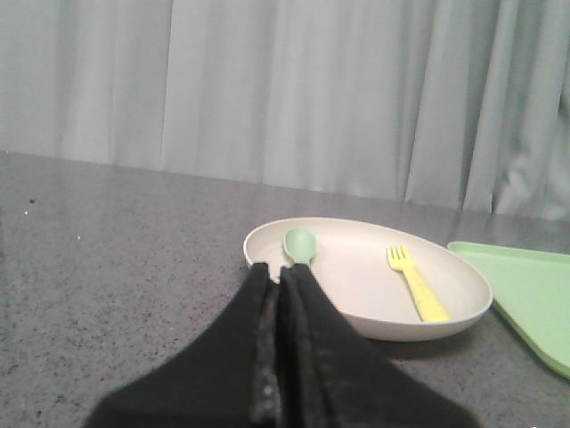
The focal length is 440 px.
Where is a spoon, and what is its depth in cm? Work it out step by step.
Position in the image: (299, 241)
Edge pixels: (283, 246), (315, 246)
Size in the image = 315 - 283 = 32 px
Physical size ≈ 3.4 cm
Depth = focal length · physical size / size in the image = 440 · 3.4 / 32 = 46.8 cm
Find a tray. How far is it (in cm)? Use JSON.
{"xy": [529, 281], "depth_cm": 48.1}
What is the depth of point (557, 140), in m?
0.78
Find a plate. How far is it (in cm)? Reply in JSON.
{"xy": [351, 269], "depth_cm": 44.6}
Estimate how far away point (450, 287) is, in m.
0.42
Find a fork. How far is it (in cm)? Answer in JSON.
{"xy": [430, 308], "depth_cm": 36.8}
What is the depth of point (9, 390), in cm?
23.8
